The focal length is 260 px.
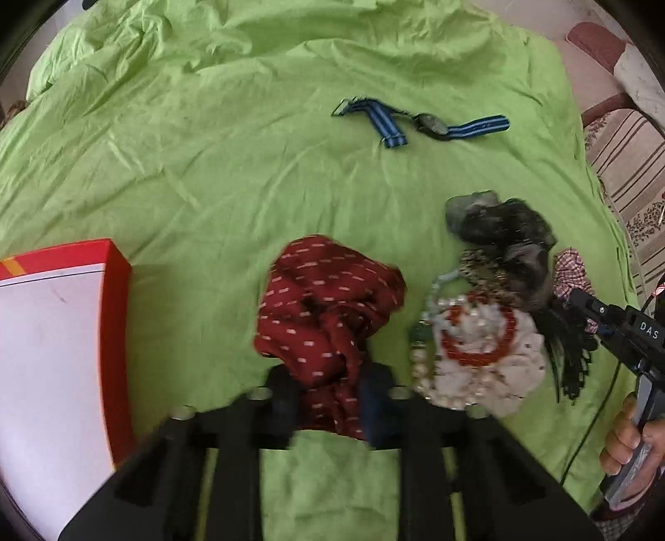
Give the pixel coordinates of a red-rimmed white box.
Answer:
(54, 354)

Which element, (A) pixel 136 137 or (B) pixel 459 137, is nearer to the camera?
(A) pixel 136 137

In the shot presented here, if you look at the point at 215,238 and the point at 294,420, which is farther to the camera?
the point at 215,238

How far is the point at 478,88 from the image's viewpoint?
252mm

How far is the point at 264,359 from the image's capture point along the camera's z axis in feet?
0.387

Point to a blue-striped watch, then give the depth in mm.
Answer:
(432,125), 233 mm

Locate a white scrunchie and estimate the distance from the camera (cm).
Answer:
[511,366], 12.4 cm

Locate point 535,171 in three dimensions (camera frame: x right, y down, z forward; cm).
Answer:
(27.9, -14.6, 24.2)

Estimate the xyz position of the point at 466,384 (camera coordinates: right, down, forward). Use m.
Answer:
(0.077, 0.060, 0.122)

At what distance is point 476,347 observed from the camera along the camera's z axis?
127 millimetres

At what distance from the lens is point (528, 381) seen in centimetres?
12.2

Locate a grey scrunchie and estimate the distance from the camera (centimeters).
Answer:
[499,225], 13.3 centimeters

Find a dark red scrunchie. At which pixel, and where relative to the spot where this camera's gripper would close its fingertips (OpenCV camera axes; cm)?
[328,300], offset (-0.1, -2.6, -2.6)

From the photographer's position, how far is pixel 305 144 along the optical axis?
0.175m

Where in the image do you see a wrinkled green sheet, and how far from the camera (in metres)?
(208, 167), 0.151 metres

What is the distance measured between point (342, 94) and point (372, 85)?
5.2 centimetres

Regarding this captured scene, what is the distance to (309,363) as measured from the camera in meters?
0.089

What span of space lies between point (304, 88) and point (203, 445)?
0.922 ft

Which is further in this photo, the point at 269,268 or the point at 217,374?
the point at 269,268

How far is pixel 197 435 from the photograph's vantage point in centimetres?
6.0

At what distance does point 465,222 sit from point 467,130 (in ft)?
0.559

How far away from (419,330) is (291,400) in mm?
90

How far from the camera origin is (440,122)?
0.784 ft
